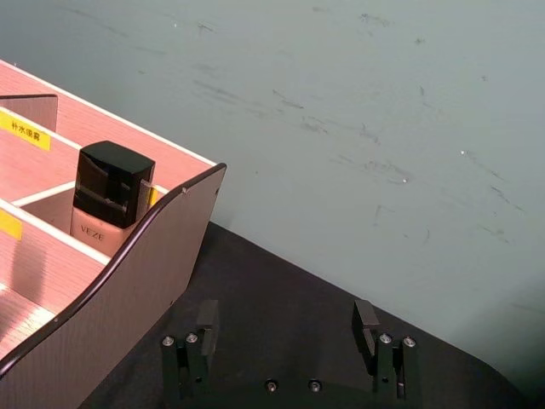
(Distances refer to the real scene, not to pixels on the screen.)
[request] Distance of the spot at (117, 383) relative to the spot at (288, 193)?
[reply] Around 26.7 cm
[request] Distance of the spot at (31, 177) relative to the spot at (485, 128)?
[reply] Around 41.1 cm
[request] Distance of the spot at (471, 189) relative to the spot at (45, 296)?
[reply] Around 39.1 cm
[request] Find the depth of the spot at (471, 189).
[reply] Around 35.4 cm
